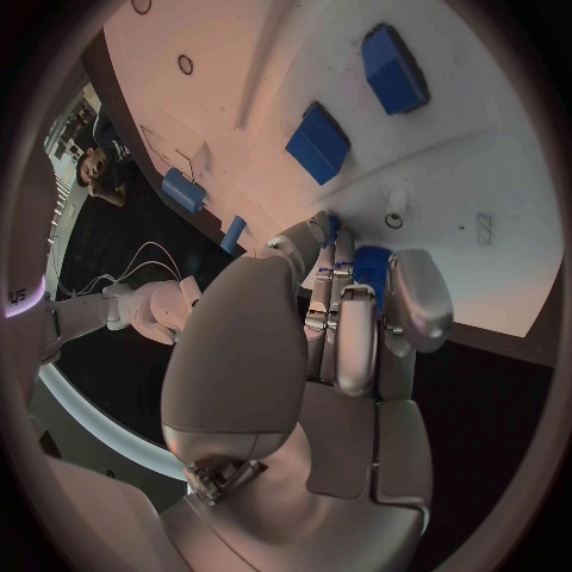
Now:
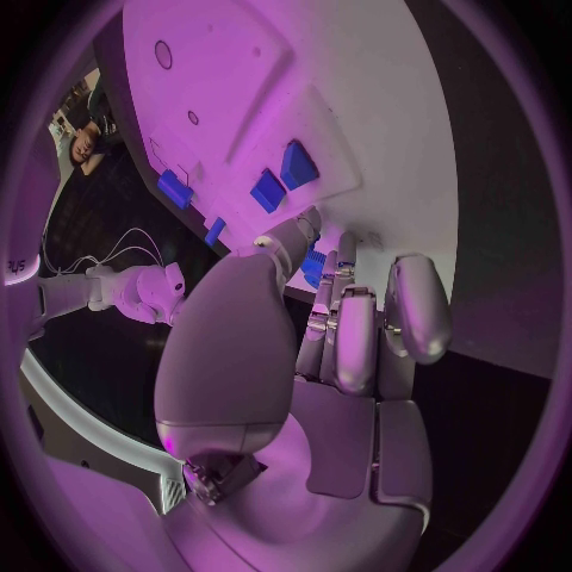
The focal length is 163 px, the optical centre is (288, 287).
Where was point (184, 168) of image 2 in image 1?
[184, 153]
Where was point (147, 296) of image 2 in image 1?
[161, 315]
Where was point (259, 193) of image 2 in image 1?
[302, 146]
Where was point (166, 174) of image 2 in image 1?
[170, 174]
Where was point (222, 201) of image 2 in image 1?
[239, 194]
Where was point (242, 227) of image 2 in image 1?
[267, 225]
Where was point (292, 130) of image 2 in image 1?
[368, 15]
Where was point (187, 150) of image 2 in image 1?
[187, 130]
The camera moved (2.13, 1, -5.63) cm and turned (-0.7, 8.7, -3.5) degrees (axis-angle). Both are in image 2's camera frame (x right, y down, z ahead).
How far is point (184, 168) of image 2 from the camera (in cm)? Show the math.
In image 1: (184, 153)
Lens distortion: too large to triangulate
Depth by eye ≈ 14.7 cm
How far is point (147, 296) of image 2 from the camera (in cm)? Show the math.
In image 1: (161, 315)
Lens distortion: too large to triangulate
Depth by eye ≈ 28.3 cm
